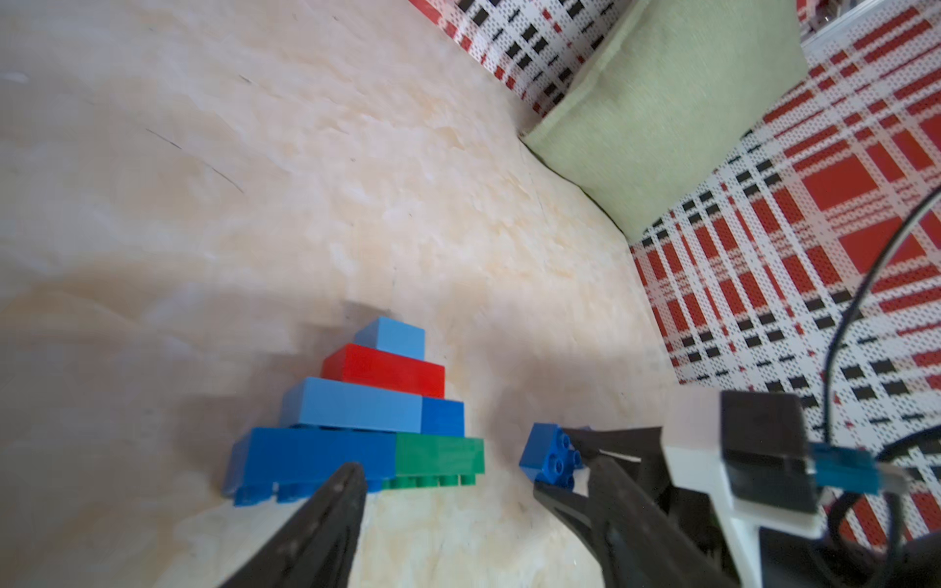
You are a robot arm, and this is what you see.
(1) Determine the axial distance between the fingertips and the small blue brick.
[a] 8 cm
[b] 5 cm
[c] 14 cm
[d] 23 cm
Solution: a
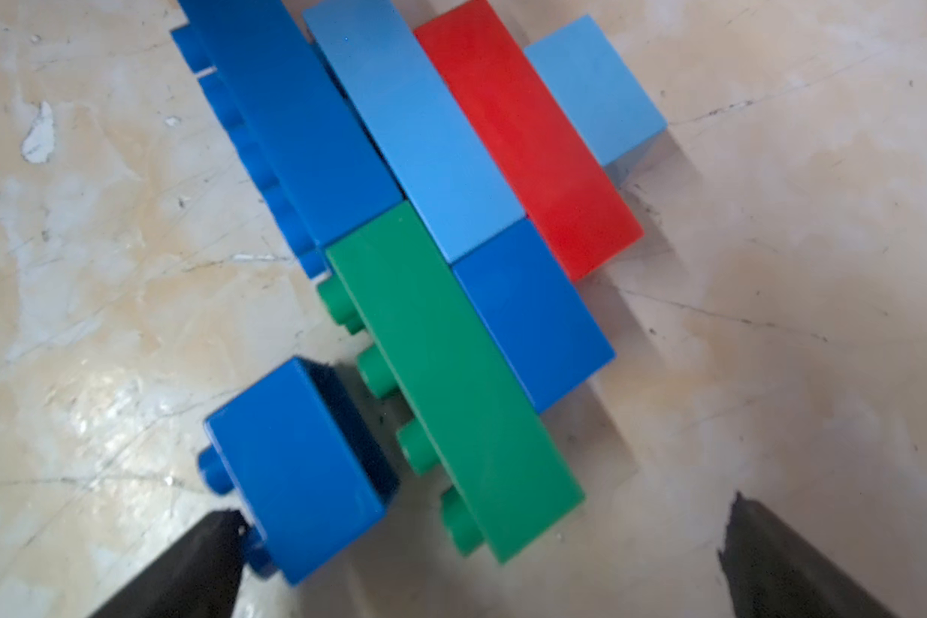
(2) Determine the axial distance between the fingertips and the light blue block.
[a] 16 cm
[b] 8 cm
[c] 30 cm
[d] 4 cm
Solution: d
